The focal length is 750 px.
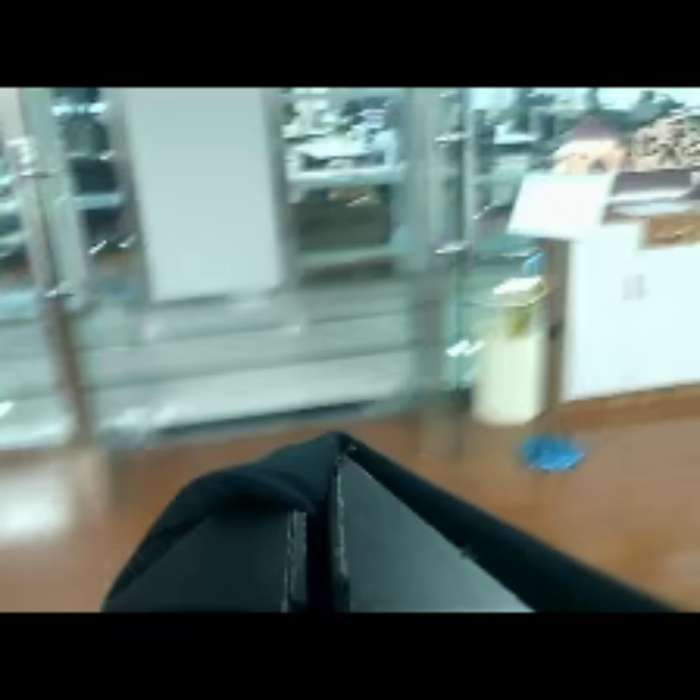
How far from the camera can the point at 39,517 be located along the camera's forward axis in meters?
1.335

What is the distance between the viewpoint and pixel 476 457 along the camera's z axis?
1.447 meters

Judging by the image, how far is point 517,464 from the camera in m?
1.416

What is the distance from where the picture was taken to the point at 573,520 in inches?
48.63

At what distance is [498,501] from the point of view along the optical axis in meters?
1.304

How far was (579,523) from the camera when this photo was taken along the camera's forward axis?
1227 mm

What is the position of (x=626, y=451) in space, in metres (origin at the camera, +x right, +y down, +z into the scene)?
(0.575, 0.171, 1.434)

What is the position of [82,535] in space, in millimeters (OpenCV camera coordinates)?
(-413, 295, 1274)

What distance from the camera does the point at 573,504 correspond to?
4.193 feet

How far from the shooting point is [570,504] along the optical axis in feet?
4.195

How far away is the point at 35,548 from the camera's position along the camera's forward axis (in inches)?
49.06
